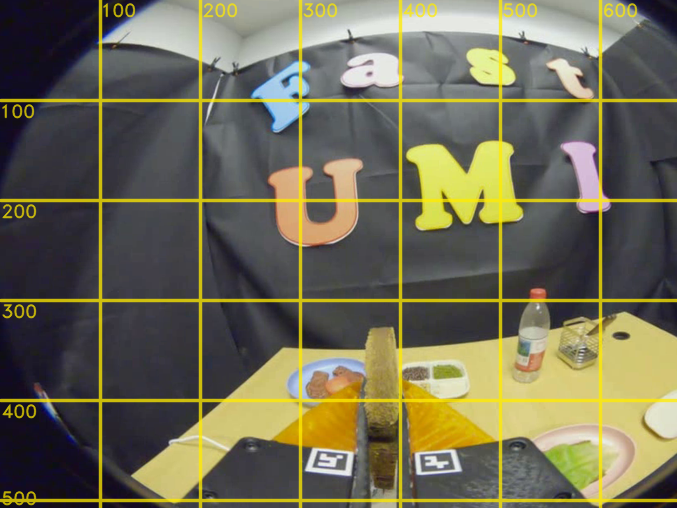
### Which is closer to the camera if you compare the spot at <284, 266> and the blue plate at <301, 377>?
The blue plate at <301, 377>.

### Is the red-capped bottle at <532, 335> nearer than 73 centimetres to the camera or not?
Yes.

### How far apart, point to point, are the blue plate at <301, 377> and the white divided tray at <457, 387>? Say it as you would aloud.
Thirty-seven centimetres.

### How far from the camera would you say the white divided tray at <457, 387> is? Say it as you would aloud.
Forty-four centimetres.

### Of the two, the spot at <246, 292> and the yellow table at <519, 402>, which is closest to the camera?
The yellow table at <519, 402>.

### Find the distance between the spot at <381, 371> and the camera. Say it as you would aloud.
Twelve centimetres.

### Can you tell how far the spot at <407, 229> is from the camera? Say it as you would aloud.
Eighty-one centimetres.

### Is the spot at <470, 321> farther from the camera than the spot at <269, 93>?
No.

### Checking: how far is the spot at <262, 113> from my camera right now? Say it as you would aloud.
Ninety-two centimetres.

